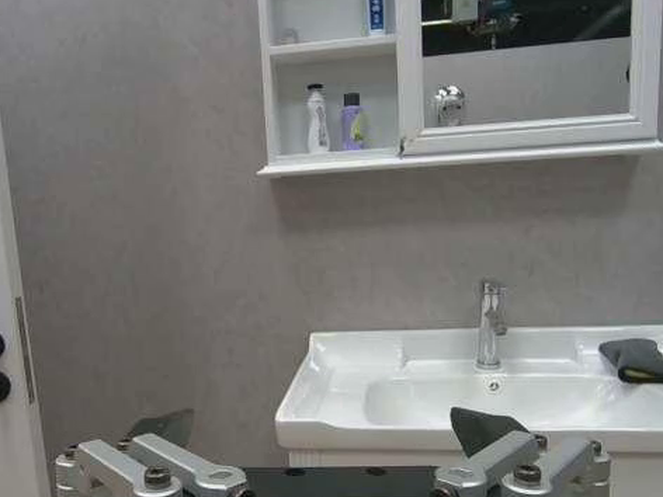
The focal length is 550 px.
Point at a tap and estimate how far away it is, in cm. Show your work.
Pixel: (493, 327)
Edges: (490, 370), (494, 281)
Size in pixels = √((494 − 490)² + (370 − 281)²) = 89 px
True size ≈ 19.1 cm
Distance from the camera = focal length × true size ÷ size in pixels = 550 × 19.1 ÷ 89 = 118.0 cm
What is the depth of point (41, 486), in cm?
75.7
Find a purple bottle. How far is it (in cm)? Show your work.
Pixel: (353, 113)
Edges: (353, 93), (353, 149)
Size in pixels = 149 − 93 = 56 px
True size ≈ 11.7 cm
Distance from the camera = focal length × true size ÷ size in pixels = 550 × 11.7 ÷ 56 = 114.9 cm
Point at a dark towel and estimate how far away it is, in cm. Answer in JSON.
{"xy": [637, 358], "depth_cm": 104.8}
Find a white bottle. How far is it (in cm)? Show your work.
Pixel: (318, 136)
Edges: (318, 83), (318, 152)
Size in pixels = 152 − 83 = 69 px
True size ≈ 14.5 cm
Distance from the camera = focal length × true size ÷ size in pixels = 550 × 14.5 ÷ 69 = 115.6 cm
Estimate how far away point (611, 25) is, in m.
1.015
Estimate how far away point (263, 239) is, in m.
1.280
